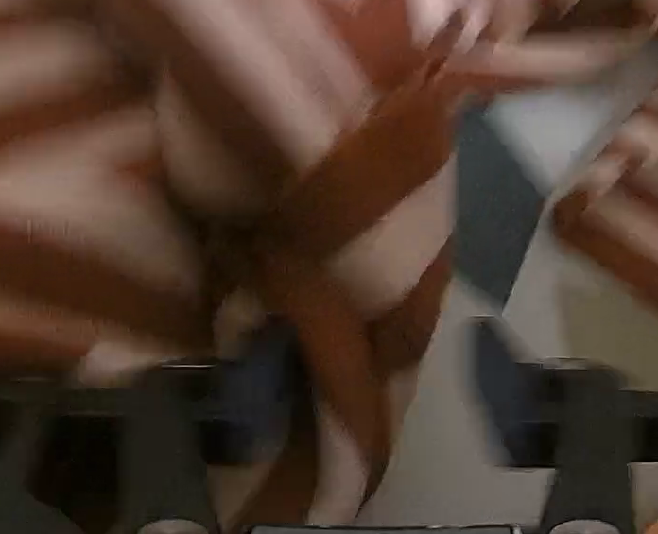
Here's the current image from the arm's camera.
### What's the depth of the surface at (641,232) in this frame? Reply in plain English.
The surface at (641,232) sits 9.7 inches from the camera.

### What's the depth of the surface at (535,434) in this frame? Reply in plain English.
The surface at (535,434) sits 3.4 inches from the camera.

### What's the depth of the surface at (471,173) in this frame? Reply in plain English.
The surface at (471,173) sits 9.7 inches from the camera.

